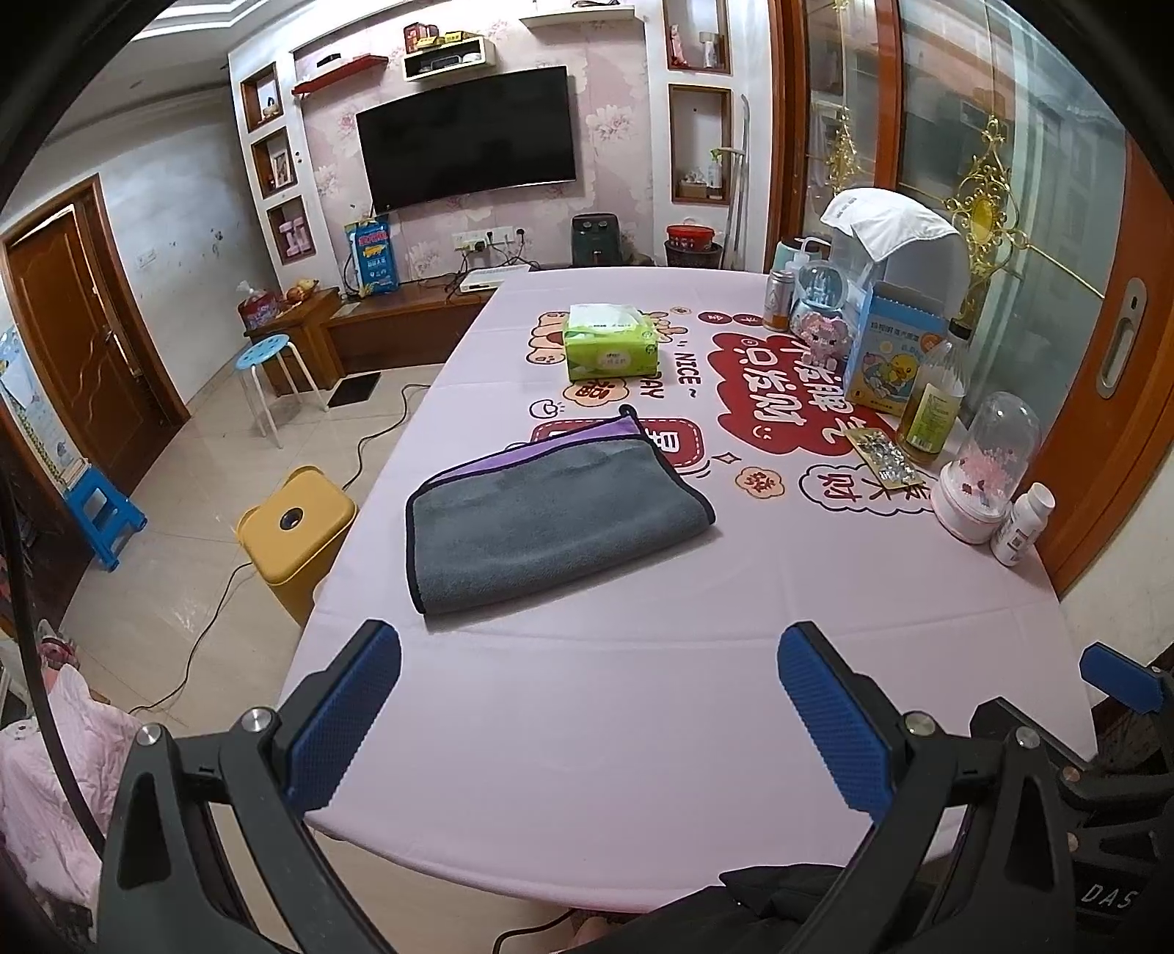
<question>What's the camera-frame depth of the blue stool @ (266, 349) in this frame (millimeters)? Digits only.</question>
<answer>1694</answer>
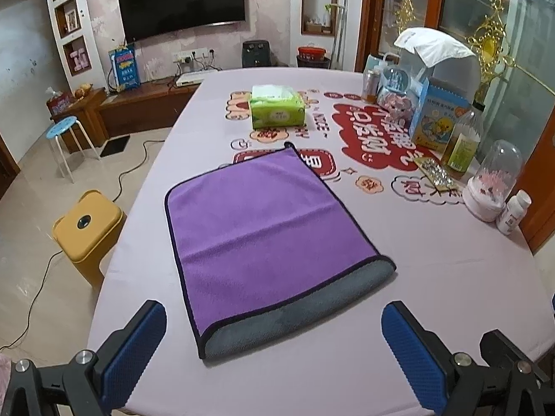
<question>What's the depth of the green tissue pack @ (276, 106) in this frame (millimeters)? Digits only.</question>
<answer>570</answer>
